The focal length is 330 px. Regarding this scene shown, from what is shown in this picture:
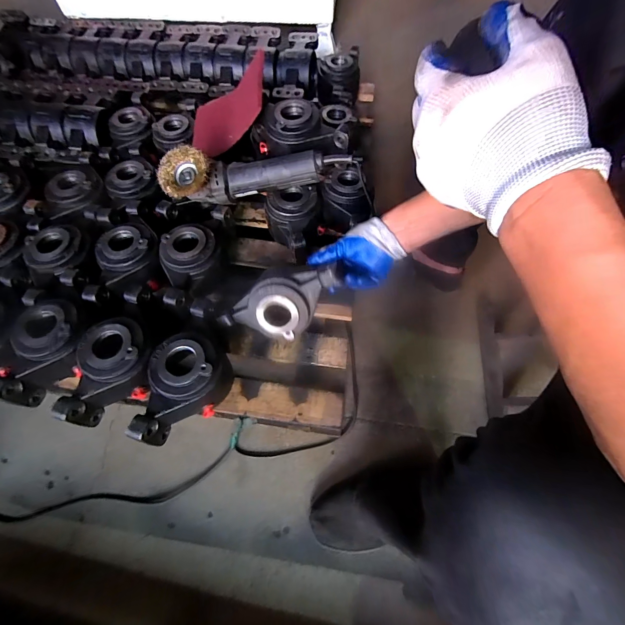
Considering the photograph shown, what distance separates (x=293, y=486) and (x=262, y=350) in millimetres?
252

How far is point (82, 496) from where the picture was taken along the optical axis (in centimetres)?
58.2

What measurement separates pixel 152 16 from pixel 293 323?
1.392 m

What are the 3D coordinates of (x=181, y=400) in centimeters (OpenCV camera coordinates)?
(-19.3, 12.9, 47.9)

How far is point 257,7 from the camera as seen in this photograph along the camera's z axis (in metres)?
1.179

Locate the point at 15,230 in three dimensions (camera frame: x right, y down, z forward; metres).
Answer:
(-0.569, -0.157, 0.622)

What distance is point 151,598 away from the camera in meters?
0.547

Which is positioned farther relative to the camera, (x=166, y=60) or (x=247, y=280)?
(x=166, y=60)

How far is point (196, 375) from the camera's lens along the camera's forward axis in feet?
1.563

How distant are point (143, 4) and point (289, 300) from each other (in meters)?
1.372

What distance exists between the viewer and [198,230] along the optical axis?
59.8 cm

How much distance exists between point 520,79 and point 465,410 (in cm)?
59.2

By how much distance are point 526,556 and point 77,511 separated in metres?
0.707

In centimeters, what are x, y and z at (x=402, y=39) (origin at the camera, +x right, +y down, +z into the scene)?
(33.4, -100.7, 120.2)

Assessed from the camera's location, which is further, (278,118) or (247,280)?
(247,280)

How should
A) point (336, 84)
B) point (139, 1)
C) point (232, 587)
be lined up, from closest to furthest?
point (232, 587), point (336, 84), point (139, 1)

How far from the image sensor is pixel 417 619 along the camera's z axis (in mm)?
494

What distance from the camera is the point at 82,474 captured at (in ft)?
1.930

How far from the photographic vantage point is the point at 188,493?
0.579 m

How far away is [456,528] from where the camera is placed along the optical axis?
0.176 metres

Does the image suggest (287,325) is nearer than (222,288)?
Yes

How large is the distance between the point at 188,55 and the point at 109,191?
511mm

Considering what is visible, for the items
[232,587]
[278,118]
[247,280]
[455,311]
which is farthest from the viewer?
[455,311]
